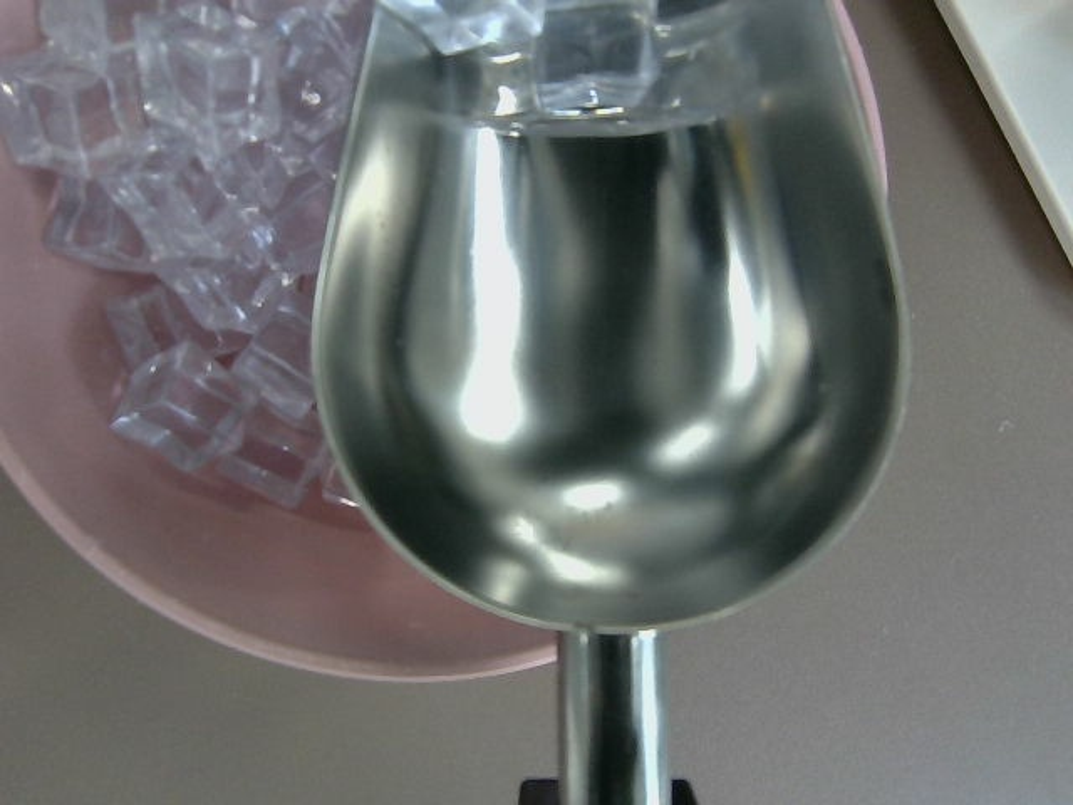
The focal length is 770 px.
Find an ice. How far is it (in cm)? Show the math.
Location: (185, 406)
Edge pixels: (131, 374), (240, 437)
Span in the image = √((240 − 131)² + (437 − 374)²) = 126 px
Actual span ≈ 3.1 cm
Distance = focal length × actual span / span in the image = 770 × 3.1 / 126 = 18.9 cm
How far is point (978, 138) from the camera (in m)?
0.280
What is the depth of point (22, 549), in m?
0.243
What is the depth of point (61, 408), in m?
0.183
